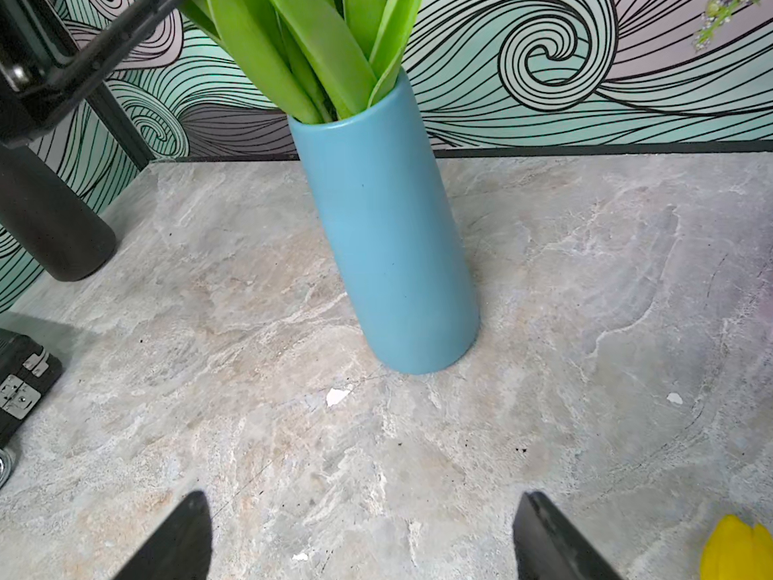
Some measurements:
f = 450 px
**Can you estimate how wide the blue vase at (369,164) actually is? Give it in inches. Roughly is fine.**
~3 in

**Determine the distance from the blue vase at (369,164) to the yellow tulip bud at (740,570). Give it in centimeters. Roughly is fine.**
~27 cm

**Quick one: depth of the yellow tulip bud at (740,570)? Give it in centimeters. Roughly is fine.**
~22 cm

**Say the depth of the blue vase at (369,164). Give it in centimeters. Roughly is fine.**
~25 cm

